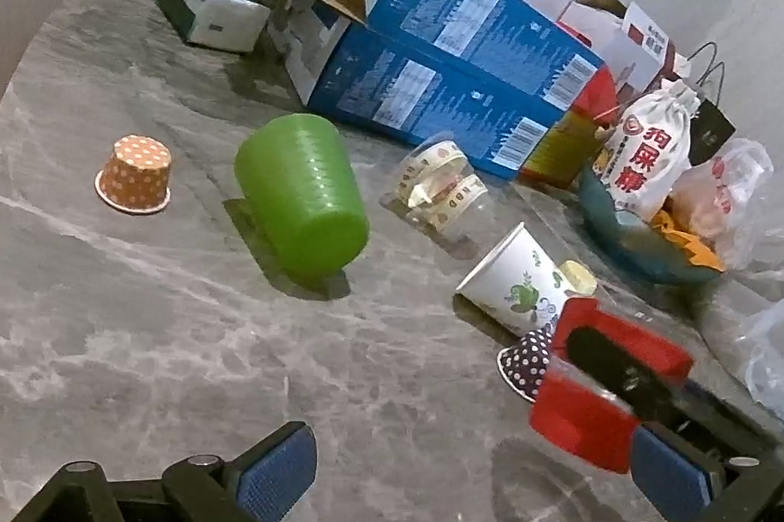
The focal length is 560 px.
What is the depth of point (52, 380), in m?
0.179
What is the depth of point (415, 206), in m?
0.464
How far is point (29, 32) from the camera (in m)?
0.467
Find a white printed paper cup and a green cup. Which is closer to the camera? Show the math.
White printed paper cup: pixel (518, 280), depth ~ 38.4 cm
Green cup: pixel (304, 201), depth ~ 30.0 cm
Depths: 30.0 < 38.4
Answer: green cup
